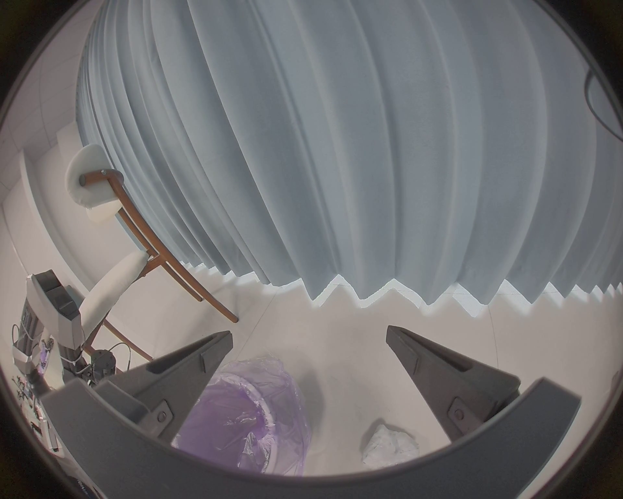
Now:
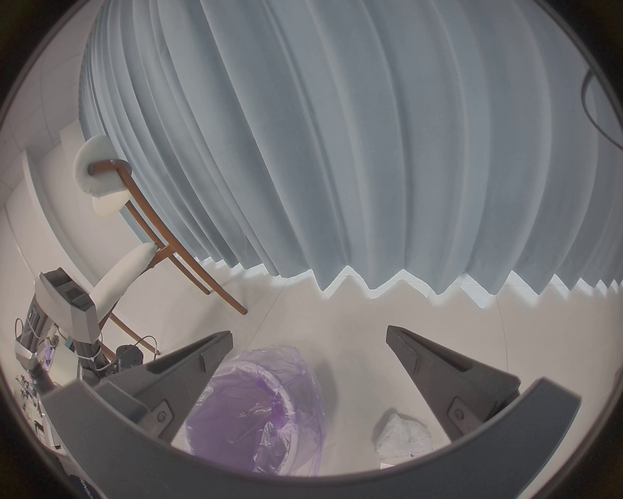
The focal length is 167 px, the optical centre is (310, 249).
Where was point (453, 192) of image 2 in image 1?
[442, 203]
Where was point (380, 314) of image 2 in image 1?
[370, 324]
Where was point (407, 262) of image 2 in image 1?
[397, 272]
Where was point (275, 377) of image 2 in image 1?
[257, 389]
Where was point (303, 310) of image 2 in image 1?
[293, 319]
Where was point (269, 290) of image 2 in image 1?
[260, 298]
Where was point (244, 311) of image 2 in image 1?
[236, 319]
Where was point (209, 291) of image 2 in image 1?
[201, 299]
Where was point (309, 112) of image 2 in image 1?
[296, 121]
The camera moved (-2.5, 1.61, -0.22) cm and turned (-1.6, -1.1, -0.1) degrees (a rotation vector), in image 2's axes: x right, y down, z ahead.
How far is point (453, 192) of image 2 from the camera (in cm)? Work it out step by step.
In image 1: (442, 203)
Lens distortion: too large to triangulate
Depth by eye: about 25.9 cm
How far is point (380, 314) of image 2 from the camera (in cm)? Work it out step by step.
In image 1: (370, 324)
Lens distortion: too large to triangulate
Depth by eye: about 48.4 cm
